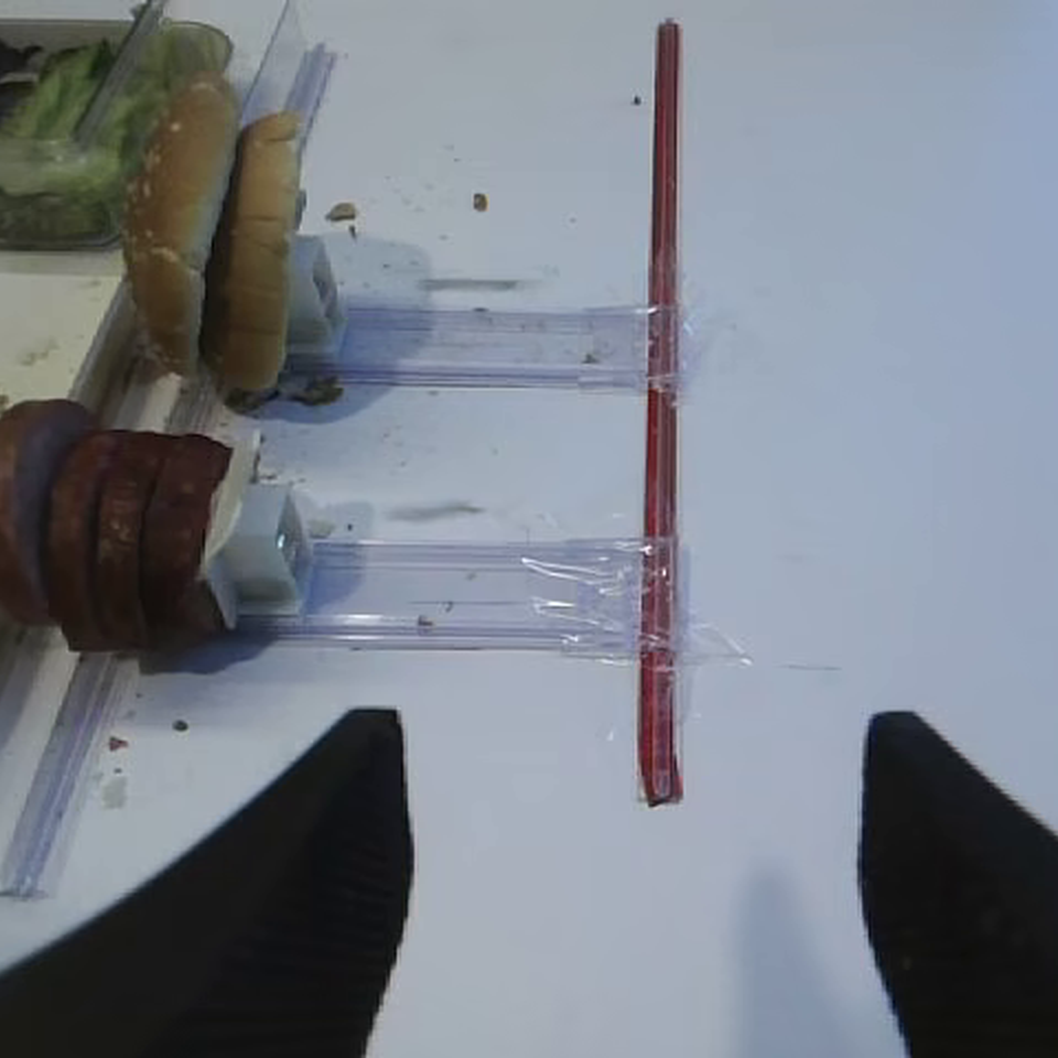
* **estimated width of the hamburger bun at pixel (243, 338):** 2.2 centimetres
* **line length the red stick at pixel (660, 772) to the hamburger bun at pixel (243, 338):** 18.4 centimetres
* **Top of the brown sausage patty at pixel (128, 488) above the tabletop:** 6.0 centimetres
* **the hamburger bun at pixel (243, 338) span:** 8.6 centimetres
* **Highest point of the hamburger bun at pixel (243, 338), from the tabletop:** 9.1 centimetres
